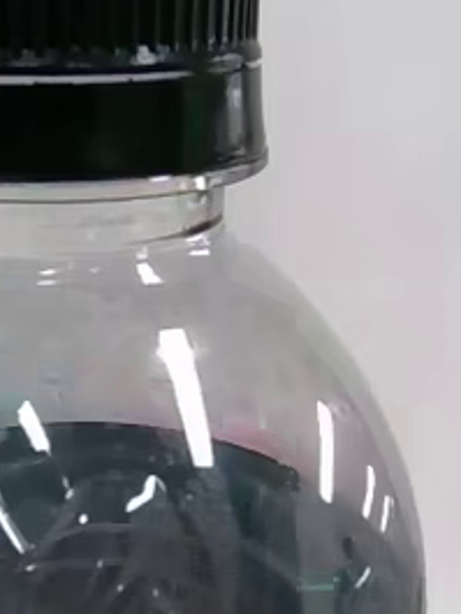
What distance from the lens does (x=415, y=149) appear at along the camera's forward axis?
2.105 ft

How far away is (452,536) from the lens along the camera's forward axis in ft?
2.67

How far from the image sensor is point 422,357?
71.2 cm

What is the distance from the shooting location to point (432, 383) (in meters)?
0.73

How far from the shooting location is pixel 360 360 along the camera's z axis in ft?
2.18

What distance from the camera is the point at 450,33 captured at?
634mm

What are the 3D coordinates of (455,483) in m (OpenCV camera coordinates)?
(0.190, 0.151, 0.791)

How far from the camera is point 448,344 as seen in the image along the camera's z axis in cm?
72.7

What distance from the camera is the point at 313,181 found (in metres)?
0.59

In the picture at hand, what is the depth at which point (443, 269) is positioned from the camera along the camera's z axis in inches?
27.53

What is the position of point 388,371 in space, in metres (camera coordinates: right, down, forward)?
(0.115, 0.049, 0.691)

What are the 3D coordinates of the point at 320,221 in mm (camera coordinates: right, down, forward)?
(56, -53, 603)
